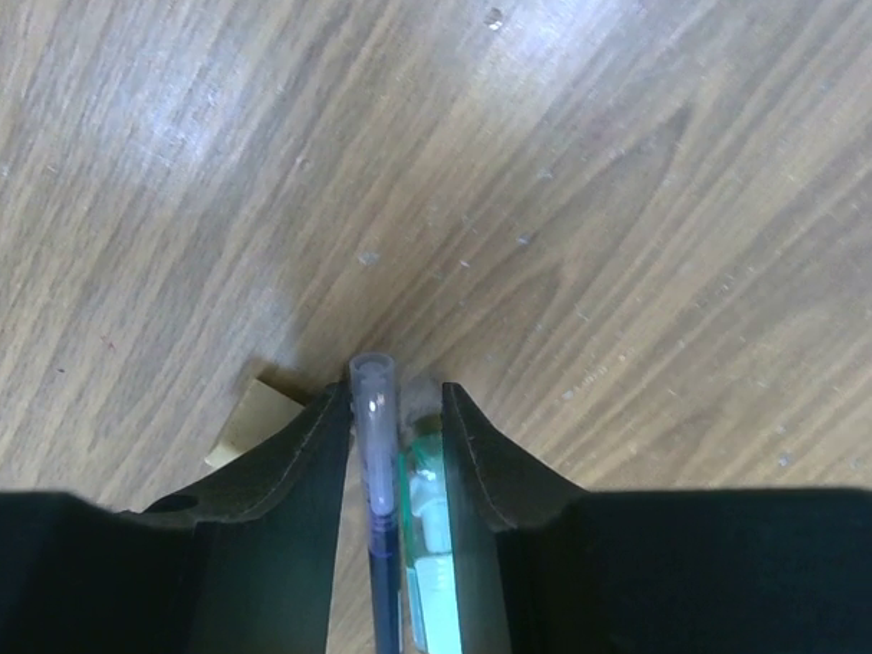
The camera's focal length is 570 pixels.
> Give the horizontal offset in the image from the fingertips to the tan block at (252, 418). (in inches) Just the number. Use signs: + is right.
-1.5
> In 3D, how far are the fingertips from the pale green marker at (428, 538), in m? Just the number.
0.045
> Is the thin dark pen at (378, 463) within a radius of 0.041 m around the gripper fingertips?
Yes.
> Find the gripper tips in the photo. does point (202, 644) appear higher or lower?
Lower.
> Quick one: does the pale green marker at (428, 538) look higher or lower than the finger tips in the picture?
Lower.
